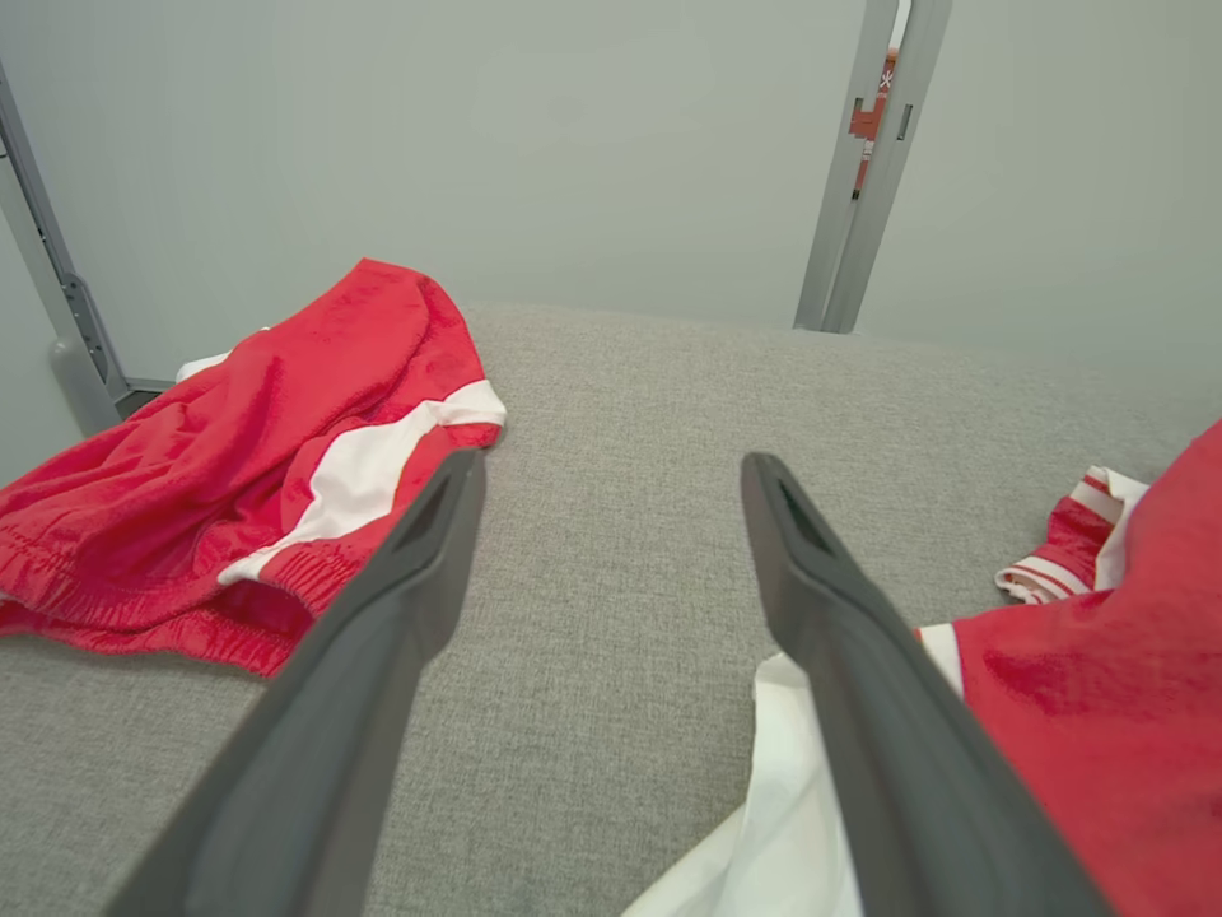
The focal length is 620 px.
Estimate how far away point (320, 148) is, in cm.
70.7
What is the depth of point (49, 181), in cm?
75.0
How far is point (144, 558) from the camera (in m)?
0.22
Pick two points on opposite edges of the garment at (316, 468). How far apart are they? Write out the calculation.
True size ~ 21.6 cm
Endpoints: (49, 637), (480, 365)
Size in the image = sqrt((480 - 49)**2 + (637 - 365)**2) = 510 px
